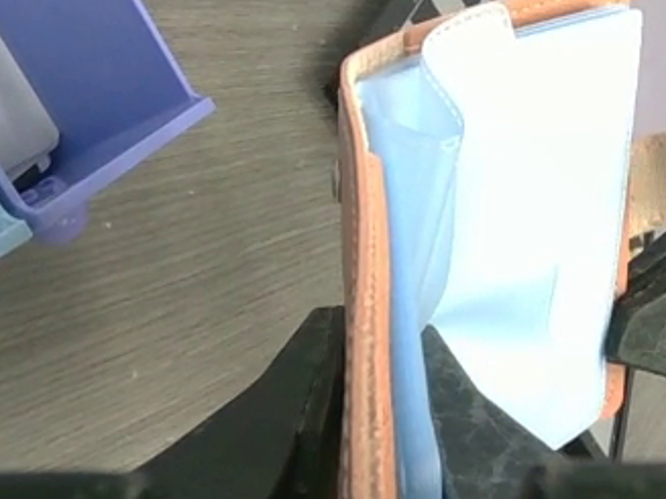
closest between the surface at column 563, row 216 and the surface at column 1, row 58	The surface at column 563, row 216.
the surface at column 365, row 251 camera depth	115 mm.
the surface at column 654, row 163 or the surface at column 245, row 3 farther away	The surface at column 245, row 3.
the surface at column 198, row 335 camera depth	333 mm.
